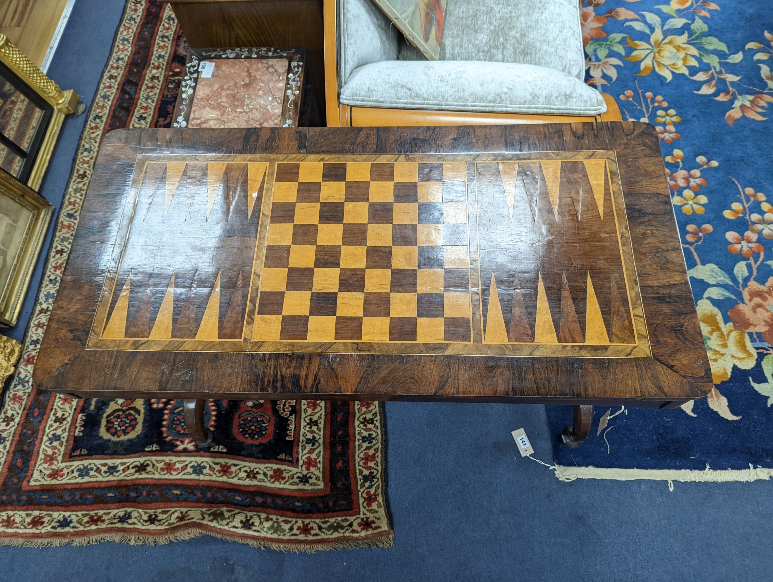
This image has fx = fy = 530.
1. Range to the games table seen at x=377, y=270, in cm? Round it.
96 cm.
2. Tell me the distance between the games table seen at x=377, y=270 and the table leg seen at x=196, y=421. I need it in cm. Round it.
55 cm.
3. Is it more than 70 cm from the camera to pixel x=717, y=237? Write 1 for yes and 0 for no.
1
